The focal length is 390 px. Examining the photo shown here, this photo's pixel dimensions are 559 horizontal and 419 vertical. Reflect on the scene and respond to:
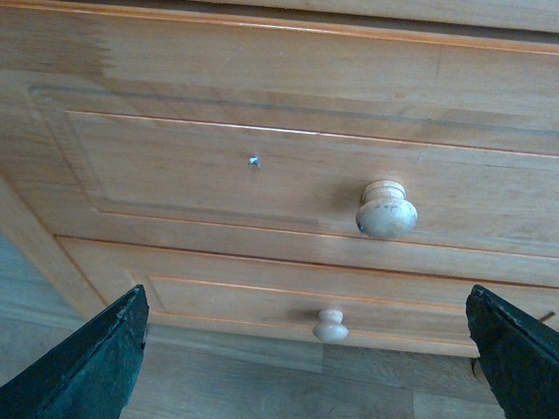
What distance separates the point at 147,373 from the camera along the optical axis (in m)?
0.427

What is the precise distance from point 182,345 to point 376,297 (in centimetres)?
27.6

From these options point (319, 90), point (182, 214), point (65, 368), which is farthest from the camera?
point (182, 214)

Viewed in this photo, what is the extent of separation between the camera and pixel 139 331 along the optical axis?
3.68 inches

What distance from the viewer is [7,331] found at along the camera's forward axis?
44.8cm

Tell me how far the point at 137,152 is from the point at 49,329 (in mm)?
396

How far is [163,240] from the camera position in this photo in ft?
0.726

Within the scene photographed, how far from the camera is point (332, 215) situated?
18.7cm

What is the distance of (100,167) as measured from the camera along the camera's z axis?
17.3 centimetres

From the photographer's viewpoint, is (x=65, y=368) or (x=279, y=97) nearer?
(x=65, y=368)

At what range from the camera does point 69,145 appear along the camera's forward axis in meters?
0.164

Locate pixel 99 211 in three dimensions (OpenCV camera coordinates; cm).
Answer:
(-9.6, 0.1, 20.3)

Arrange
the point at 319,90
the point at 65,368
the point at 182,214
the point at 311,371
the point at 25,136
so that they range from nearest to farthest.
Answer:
1. the point at 65,368
2. the point at 319,90
3. the point at 25,136
4. the point at 182,214
5. the point at 311,371

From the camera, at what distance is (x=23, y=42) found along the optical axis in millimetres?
126

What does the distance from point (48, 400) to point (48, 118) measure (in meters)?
0.126

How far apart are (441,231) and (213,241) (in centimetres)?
12.0

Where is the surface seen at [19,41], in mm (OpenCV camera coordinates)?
(-87, -56, 126)

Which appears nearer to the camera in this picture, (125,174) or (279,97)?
(279,97)

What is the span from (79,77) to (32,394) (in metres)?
0.110

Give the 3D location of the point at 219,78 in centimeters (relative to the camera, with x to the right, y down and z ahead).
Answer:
(-2.0, -4.5, 13.1)

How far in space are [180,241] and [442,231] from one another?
0.139 metres

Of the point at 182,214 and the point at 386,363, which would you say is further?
the point at 386,363

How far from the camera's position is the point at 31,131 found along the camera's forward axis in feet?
0.521
